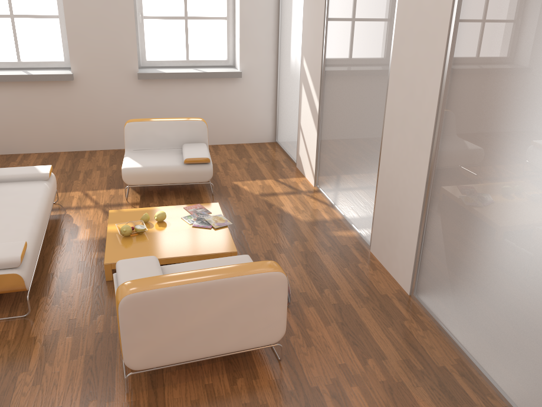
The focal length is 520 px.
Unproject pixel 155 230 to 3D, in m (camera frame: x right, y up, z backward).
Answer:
(-0.97, -0.23, -4.39)

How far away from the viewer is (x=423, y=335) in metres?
3.41

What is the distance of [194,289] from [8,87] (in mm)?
4966

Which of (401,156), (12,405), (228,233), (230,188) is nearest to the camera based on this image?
(12,405)

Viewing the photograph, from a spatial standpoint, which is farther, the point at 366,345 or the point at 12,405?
the point at 366,345

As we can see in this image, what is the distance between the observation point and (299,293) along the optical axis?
3834 mm

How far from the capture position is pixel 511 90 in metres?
2.66

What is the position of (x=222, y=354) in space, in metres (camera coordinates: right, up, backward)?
(-0.27, -0.84, -2.93)

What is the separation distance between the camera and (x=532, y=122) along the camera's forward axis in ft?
8.29

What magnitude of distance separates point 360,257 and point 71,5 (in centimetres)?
456

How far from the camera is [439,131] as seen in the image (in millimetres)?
3325

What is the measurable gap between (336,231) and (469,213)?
1.82m

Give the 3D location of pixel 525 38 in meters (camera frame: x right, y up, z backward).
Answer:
(1.23, 0.80, -2.54)

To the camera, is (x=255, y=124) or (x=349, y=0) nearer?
(x=349, y=0)

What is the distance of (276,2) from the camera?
6.73 meters

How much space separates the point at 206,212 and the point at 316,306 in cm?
153

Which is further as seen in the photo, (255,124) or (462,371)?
(255,124)

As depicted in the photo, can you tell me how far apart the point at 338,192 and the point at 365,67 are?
51.5 inches

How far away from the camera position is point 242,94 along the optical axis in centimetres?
708

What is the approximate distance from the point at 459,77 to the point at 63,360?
9.42ft

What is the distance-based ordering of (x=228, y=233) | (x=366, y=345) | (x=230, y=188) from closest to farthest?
1. (x=366, y=345)
2. (x=228, y=233)
3. (x=230, y=188)

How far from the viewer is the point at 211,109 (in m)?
7.06

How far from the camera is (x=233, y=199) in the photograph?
544 centimetres
